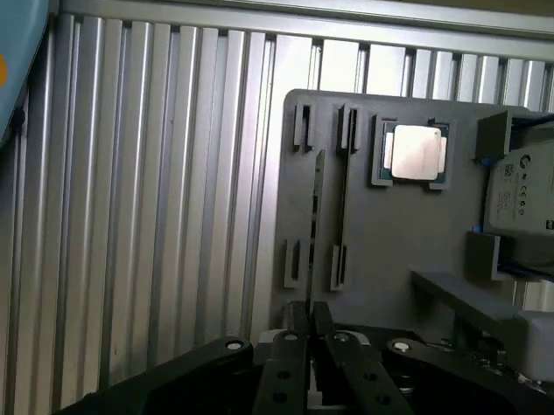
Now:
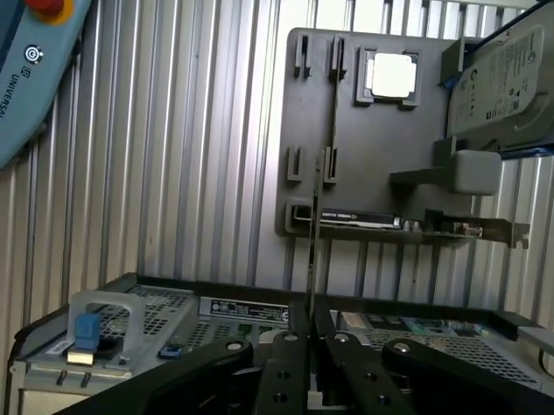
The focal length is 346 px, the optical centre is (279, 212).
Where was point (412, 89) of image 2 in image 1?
[441, 169]
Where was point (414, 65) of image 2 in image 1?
[444, 140]
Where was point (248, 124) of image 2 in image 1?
[235, 208]
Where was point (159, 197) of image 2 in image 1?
[125, 296]
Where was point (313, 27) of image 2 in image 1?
[317, 88]
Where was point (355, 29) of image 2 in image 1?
[369, 88]
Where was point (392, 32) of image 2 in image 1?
[416, 93]
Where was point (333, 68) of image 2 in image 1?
[343, 146]
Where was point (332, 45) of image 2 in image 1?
[340, 115]
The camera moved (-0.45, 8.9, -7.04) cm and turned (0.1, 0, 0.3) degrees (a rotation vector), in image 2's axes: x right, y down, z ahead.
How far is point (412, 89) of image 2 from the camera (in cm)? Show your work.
Match in image 1: (441, 169)
Lens distortion: small
Corrected for the turn = (441, 169) rotated by (-0.1, 0, -0.3) degrees = (441, 169)
Shift in y = 169 − 89 = 80 px
Pixels from centre = 169 − 212 = -43 px
Depth = (focal length × move down − pixels from centre × move ahead) / shift = (346 × 8.9 − (-43) × (-7.04)) / 80 = (3079.4 − 302.72) / 80 = 2776.68 / 80 = 34.7 cm
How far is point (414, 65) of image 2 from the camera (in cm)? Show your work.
Match in image 1: (444, 140)
Lens distortion: small
Corrected for the turn = (444, 140) rotated by (-0.1, 0, -0.3) degrees = (444, 140)
Shift in y = 140 − 65 = 75 px
Pixels from centre = 140 − 212 = -72 px
Depth = (focal length × move down − pixels from centre × move ahead) / shift = (346 × 8.9 − (-72) × (-7.04)) / 75 = (3079.4 − 506.88) / 75 = 2572.52 / 75 = 34.3 cm
